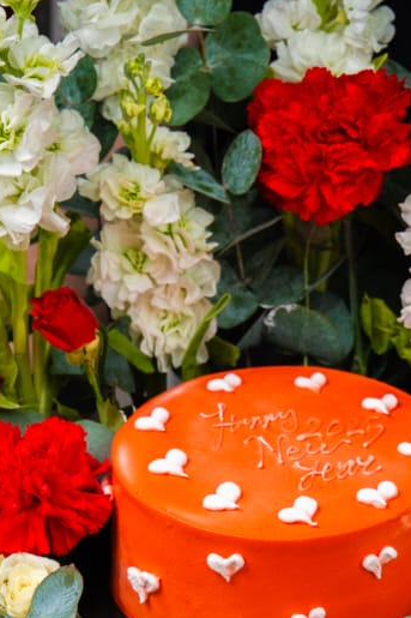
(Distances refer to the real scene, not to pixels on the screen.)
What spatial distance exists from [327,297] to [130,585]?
0.22 m

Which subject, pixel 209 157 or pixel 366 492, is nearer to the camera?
pixel 366 492

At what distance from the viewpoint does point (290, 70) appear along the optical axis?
0.87m

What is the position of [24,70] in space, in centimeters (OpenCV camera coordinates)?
(-8, -10, 76)

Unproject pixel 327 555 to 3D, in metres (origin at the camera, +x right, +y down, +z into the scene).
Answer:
(0.05, 0.11, 0.72)

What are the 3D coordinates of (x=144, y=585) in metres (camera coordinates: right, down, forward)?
(-0.03, 0.12, 0.75)

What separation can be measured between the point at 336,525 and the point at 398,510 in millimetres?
31

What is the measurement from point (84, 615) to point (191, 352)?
0.48ft

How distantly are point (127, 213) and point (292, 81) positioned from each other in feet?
0.38

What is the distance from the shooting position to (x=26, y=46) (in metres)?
0.76

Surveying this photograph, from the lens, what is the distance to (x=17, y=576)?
71 cm

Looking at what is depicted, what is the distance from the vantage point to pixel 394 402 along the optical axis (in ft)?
2.72

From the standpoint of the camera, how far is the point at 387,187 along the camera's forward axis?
905 millimetres

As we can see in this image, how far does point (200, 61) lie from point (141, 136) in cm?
6

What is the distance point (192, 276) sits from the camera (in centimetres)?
86

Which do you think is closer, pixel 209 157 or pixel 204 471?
pixel 204 471

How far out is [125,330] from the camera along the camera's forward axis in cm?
91

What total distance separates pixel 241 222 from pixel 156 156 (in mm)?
67

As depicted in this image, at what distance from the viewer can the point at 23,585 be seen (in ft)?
2.31

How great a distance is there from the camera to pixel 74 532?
747 mm
